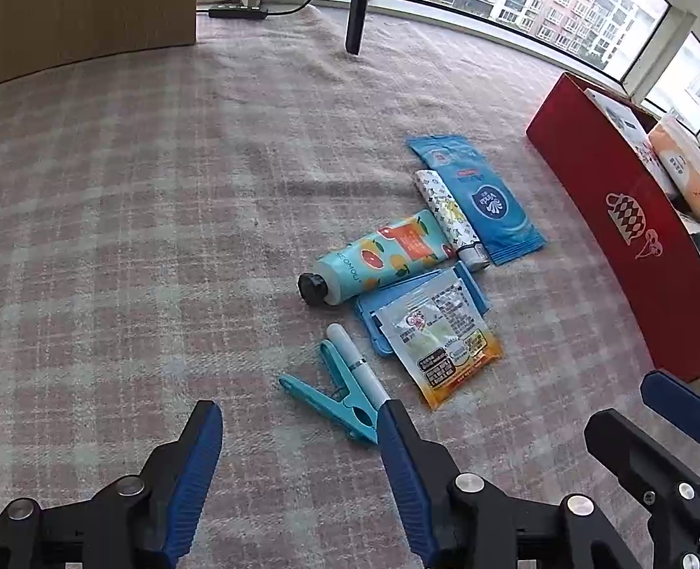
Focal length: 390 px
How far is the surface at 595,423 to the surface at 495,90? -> My estimate is 0.43 m.
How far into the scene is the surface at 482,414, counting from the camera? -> 0.20 m.
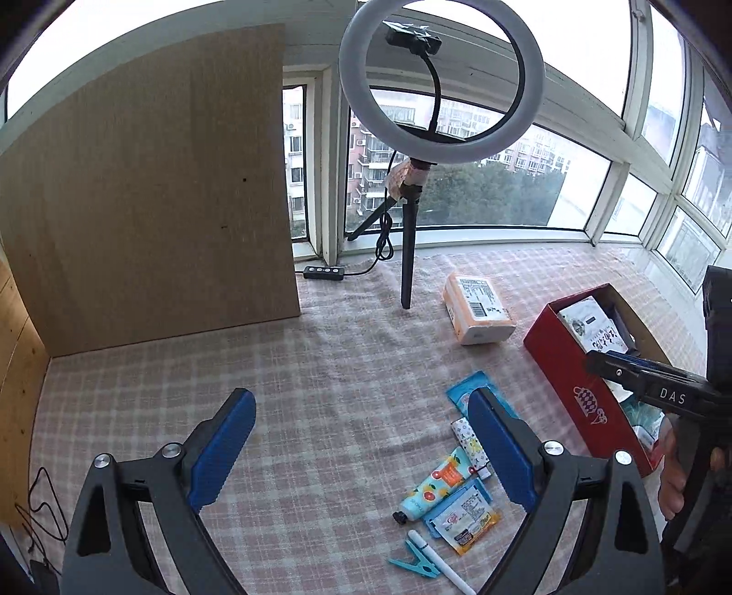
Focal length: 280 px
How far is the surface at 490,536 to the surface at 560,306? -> My estimate is 0.33 m.
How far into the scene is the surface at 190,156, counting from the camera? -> 0.25 m.
